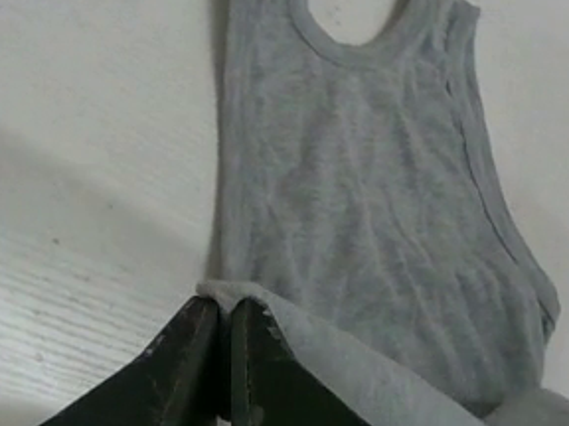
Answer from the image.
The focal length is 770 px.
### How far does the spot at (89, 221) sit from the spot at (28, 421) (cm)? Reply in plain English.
The direct distance between the spot at (28, 421) and the spot at (89, 221) works out to 8.2 centimetres.

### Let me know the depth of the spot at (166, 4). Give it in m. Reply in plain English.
The spot at (166, 4) lies at roughly 0.358 metres from the camera.

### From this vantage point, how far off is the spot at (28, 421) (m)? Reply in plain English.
Along the camera's viewing axis, the spot at (28, 421) is 0.277 metres out.

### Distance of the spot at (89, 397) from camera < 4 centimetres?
No.

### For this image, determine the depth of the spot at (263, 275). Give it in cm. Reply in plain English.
From the lens, the spot at (263, 275) is about 35.6 centimetres away.

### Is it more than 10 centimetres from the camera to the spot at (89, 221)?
Yes.

